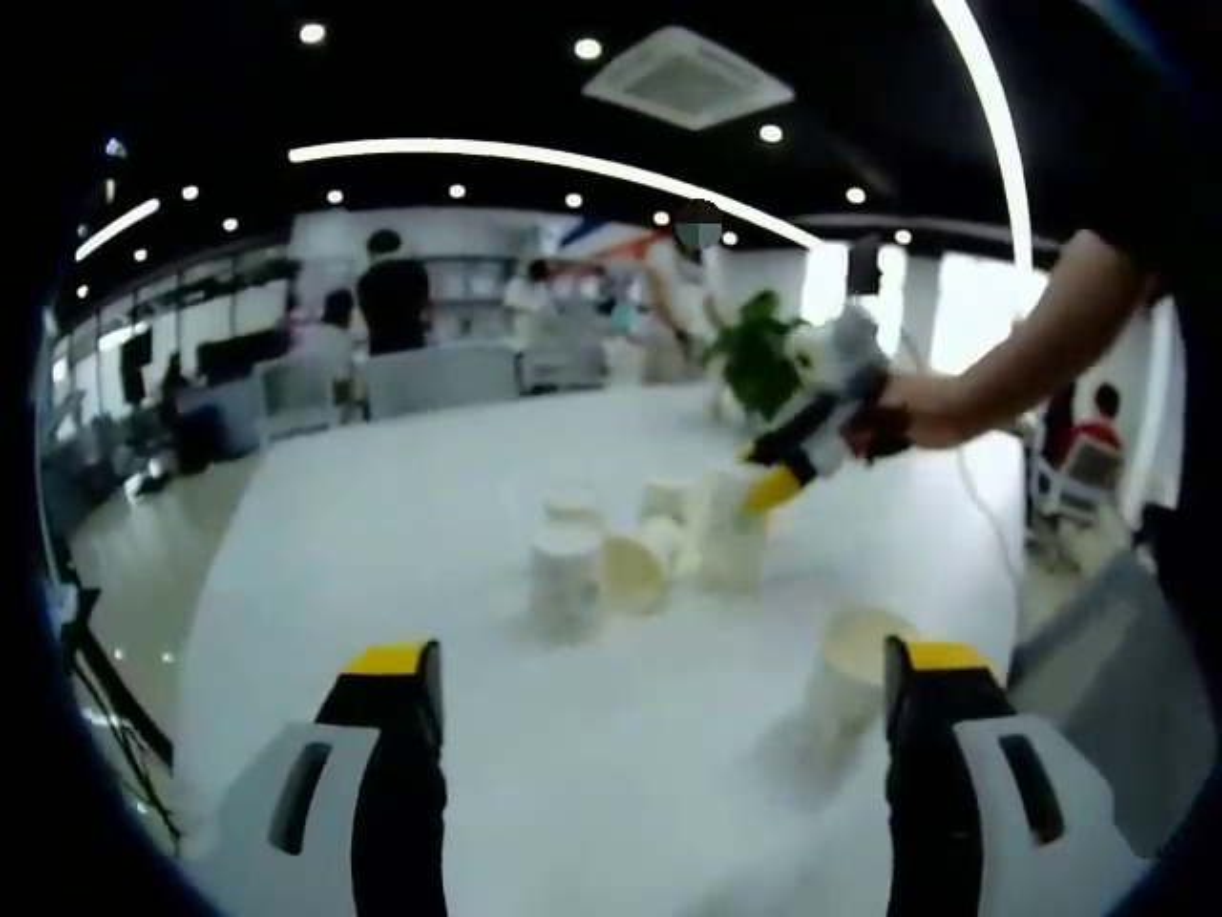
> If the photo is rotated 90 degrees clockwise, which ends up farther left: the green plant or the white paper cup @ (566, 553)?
The white paper cup.
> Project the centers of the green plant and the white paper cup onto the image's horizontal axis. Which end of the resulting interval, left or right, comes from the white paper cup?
Left.
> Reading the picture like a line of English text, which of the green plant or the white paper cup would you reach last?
The green plant.
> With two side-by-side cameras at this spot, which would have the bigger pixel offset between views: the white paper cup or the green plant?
The white paper cup.
